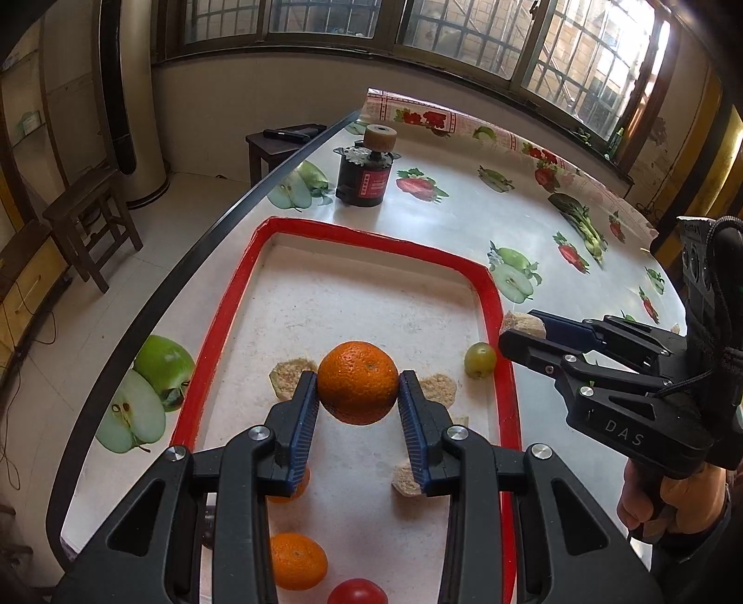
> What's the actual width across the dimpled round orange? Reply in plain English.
It's about 3.3 centimetres across.
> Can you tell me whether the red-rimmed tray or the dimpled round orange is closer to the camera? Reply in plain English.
The dimpled round orange is closer.
